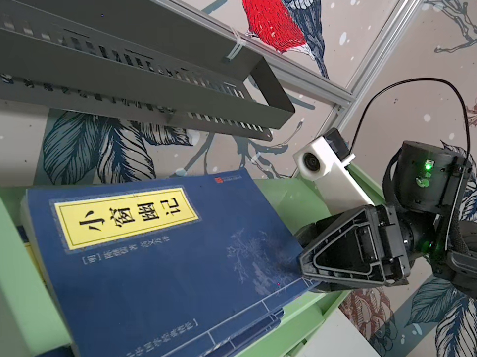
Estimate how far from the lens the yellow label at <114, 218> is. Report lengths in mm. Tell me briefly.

About 231 millimeters from the camera.

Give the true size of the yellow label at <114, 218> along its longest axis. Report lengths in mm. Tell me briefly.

I make the yellow label at <114, 218> about 92 millimeters.

